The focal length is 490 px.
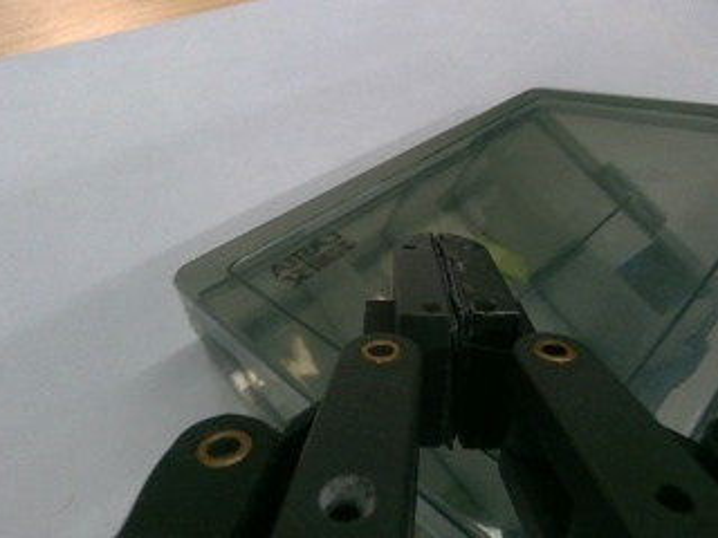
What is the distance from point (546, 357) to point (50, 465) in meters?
0.163

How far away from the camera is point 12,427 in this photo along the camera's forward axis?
0.536 feet

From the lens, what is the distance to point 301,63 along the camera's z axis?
27.7 cm

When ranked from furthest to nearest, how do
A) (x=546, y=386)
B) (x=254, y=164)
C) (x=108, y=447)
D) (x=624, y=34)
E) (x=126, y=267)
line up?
(x=624, y=34) → (x=254, y=164) → (x=126, y=267) → (x=108, y=447) → (x=546, y=386)

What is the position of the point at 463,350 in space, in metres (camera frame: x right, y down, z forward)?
(0.018, 0.014, 0.081)

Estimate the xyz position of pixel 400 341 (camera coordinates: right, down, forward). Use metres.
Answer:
(0.007, 0.012, 0.078)

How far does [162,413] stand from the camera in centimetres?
17.6

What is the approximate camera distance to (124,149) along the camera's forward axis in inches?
8.77

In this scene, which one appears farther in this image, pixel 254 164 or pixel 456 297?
pixel 254 164

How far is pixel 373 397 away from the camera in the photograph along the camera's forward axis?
0.214 ft

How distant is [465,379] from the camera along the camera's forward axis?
0.080 metres

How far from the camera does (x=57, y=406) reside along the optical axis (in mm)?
169

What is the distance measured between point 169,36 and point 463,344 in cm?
25.4

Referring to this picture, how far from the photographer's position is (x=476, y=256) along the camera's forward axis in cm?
10.8

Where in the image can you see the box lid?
(638, 191)

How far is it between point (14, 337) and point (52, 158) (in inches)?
3.16

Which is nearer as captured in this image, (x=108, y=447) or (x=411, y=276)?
(x=411, y=276)

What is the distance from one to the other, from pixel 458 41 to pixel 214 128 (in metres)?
0.182
